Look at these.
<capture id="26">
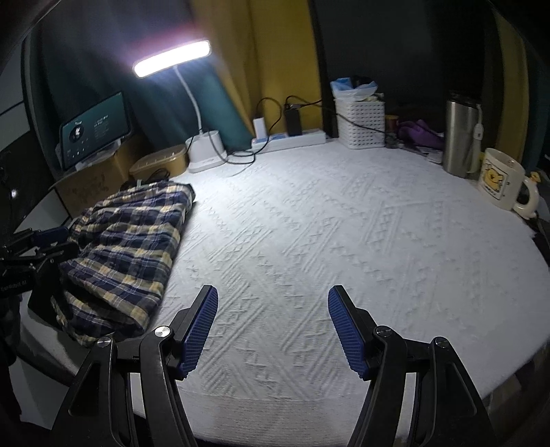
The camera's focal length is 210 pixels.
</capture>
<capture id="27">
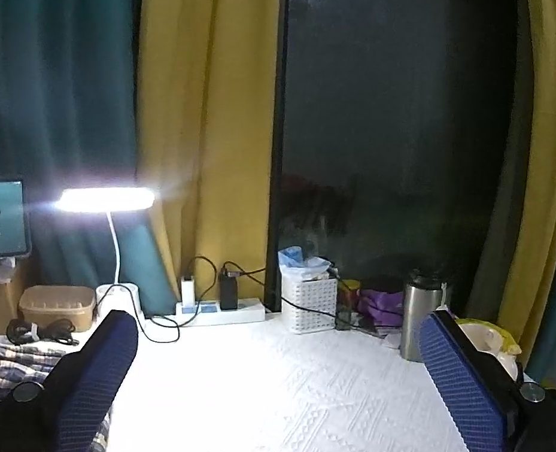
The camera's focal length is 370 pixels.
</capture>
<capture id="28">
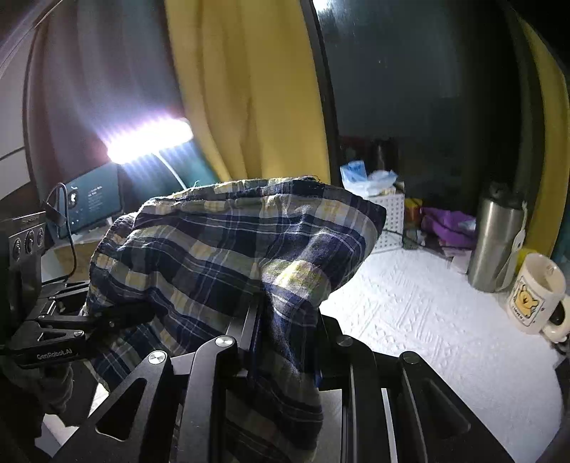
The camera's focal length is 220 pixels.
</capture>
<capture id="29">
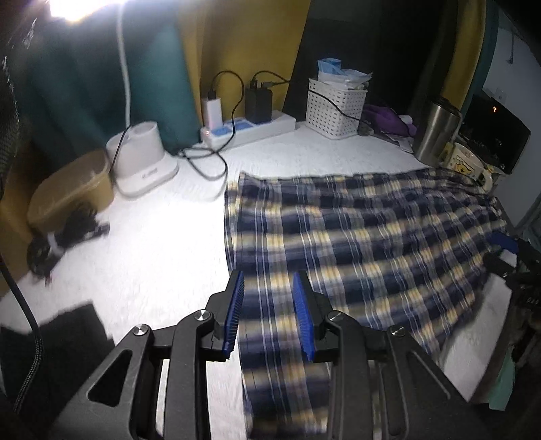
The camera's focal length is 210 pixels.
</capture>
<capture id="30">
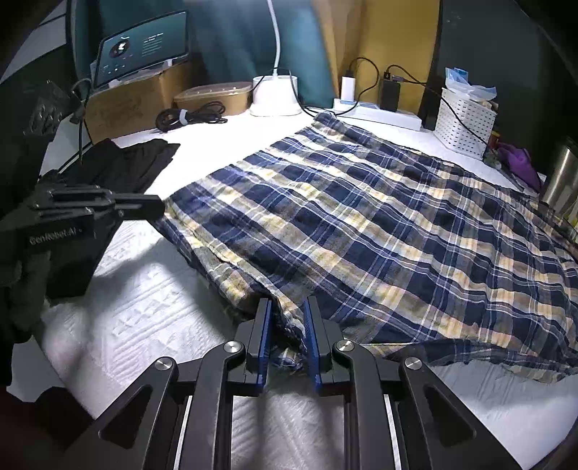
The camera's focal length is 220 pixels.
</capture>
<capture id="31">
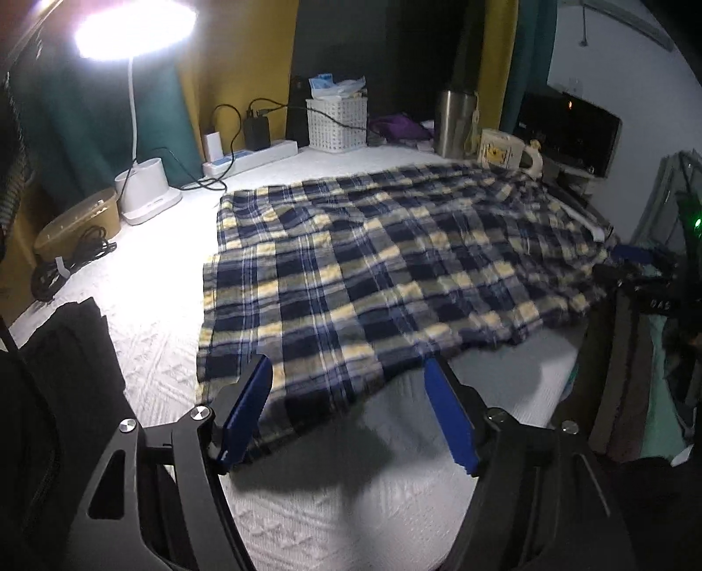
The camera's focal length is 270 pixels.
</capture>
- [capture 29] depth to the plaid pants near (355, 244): 21.0 cm
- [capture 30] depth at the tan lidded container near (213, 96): 34.4 cm
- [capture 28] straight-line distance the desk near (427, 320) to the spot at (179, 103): 52.1 cm
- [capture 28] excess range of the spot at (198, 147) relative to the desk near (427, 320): 11.2 cm
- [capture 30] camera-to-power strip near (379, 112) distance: 35.6 cm
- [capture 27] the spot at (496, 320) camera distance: 83.2 cm
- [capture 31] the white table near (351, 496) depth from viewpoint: 11.1 cm
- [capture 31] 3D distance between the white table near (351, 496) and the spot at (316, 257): 17.5 cm
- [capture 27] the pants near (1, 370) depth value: 39.8 cm
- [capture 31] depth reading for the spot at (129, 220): 30.0 cm
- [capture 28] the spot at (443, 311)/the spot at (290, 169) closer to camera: the spot at (443, 311)
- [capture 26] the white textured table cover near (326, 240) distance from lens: 24.8 cm
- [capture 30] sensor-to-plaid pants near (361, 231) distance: 15.4 cm
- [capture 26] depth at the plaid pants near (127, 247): 25.3 cm
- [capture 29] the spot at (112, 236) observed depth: 21.1 cm
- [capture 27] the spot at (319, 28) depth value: 73.3 cm
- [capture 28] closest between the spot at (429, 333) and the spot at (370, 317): the spot at (429, 333)
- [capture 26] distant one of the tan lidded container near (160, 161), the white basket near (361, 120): the tan lidded container
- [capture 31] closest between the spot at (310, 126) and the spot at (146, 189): the spot at (146, 189)
